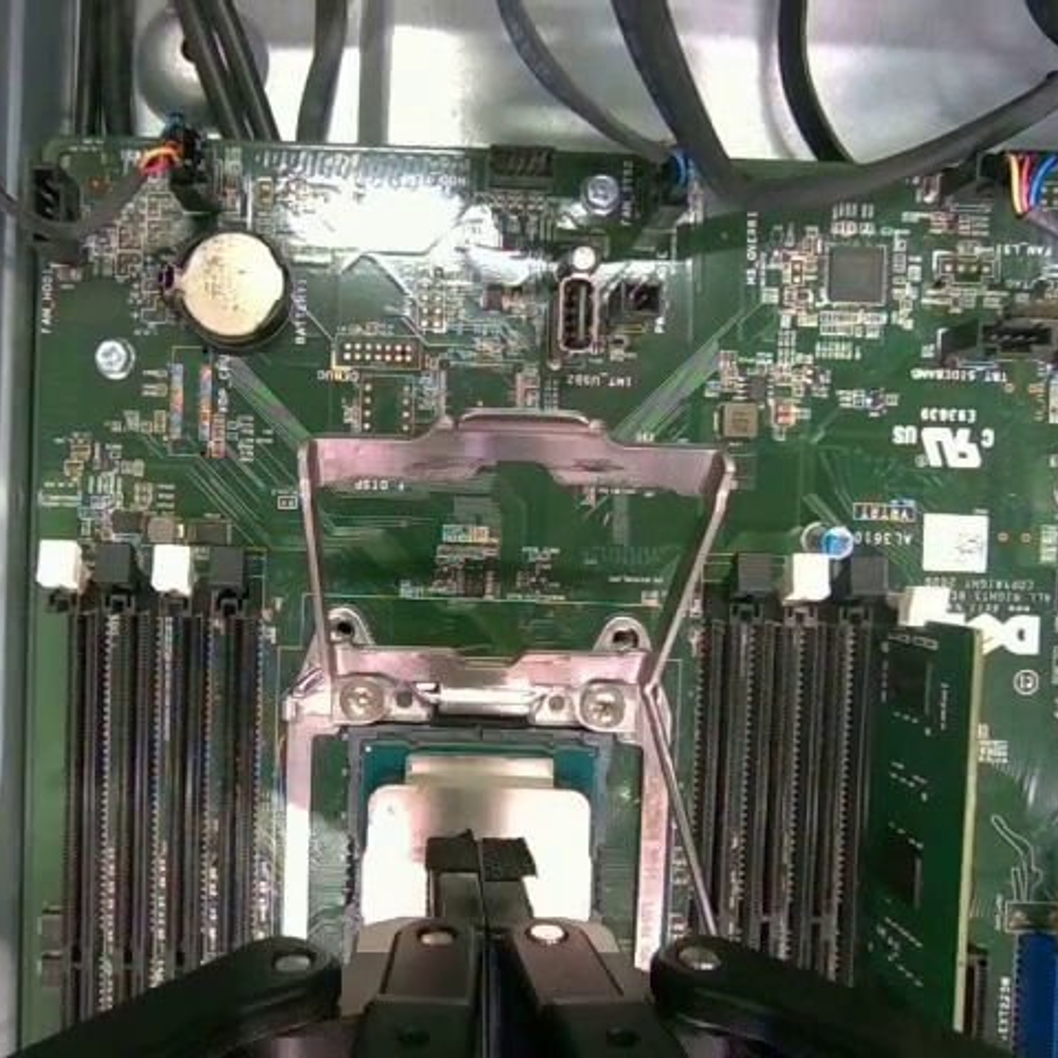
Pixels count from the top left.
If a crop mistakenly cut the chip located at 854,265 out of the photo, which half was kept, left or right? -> left
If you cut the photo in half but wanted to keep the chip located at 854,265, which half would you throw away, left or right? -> left
